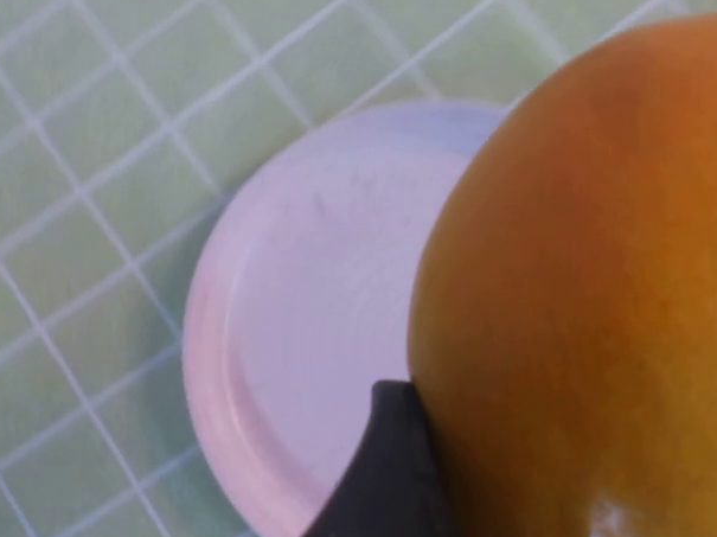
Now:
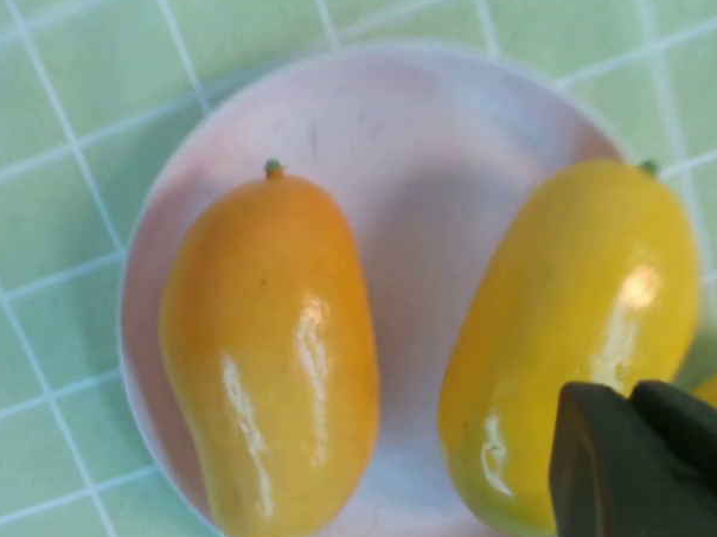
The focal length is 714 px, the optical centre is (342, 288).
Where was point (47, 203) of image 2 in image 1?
[118, 317]
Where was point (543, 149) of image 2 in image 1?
hidden
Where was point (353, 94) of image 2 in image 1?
[341, 162]
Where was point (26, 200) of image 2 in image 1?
[100, 319]
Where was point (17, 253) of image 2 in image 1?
[98, 365]
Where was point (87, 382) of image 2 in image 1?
[171, 467]
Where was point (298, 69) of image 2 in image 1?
[291, 150]
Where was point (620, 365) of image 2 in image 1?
hidden
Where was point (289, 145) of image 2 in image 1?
[301, 217]
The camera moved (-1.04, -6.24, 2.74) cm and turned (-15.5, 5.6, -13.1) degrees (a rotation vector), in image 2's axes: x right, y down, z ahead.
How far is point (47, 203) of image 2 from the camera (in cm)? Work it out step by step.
Same point in image 1: (118, 317)
Lens distortion: small
With the camera's turn undone = (118, 317) rotated by (15.5, -5.6, 13.1) degrees = (51, 55)
Parallax in y = 55 - 203 = -148 px
Pixels from centre = 55 - 288 = -233 px
Depth = (focal length * move down - pixels from centre * move ahead) / parallax = (714 * (-6.24) - (-233) * 2.74) / (-148) = (-4455.36 - (-638.42)) / (-148) = -3816.94 / (-148) = 25.8 cm
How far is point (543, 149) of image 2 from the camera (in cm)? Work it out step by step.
Same point in image 1: hidden, so can't triangulate
Depth by eye ≈ 23.3 cm
